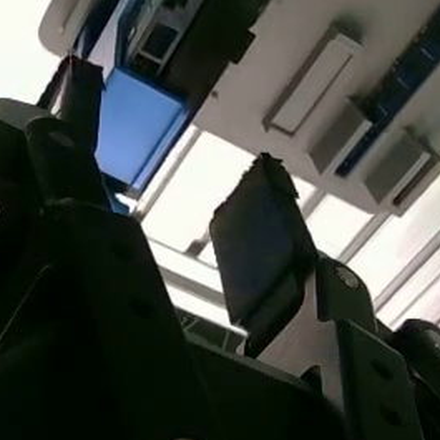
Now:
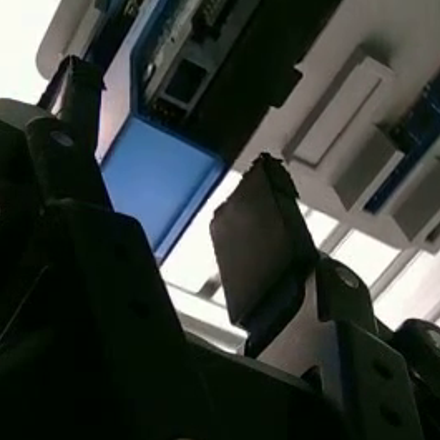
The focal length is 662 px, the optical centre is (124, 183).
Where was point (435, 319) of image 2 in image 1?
[405, 281]
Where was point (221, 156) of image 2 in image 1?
[188, 103]
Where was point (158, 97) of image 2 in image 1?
[137, 53]
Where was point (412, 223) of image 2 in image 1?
[380, 187]
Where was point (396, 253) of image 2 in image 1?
[368, 217]
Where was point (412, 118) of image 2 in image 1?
[381, 91]
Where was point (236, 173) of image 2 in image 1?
[220, 140]
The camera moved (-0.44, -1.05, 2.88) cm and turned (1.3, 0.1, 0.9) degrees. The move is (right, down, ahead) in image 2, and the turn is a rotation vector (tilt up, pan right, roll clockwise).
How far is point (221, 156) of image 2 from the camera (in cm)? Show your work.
Match in image 1: (188, 103)
Lens distortion: small
With the camera's turn undone = (188, 103) rotated by (-1.3, -0.1, -0.9) degrees = (186, 117)
Disparity in y = 117 - 156 = -39 px
Pixels from centre = 117 - 183 = -66 px
Depth = (focal length × move down - pixels from centre × move ahead) / disparity = (662 × (-1.05) - (-66) × 2.88) / (-39) = (-695.1 - (-190.08)) / (-39) = -505.02 / (-39) = 12.9 cm
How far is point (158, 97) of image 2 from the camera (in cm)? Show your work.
Match in image 1: (137, 53)
Lens distortion: small
With the camera's turn undone = (137, 53) rotated by (-1.3, -0.1, -0.9) degrees = (134, 68)
Disparity in y = 68 - 97 = -29 px
Pixels from centre = 68 - 183 = -115 px
Depth = (focal length × move down - pixels from centre × move ahead) / disparity = (662 × (-1.05) - (-115) × 2.88) / (-29) = (-695.1 - (-331.2)) / (-29) = -363.9 / (-29) = 12.5 cm
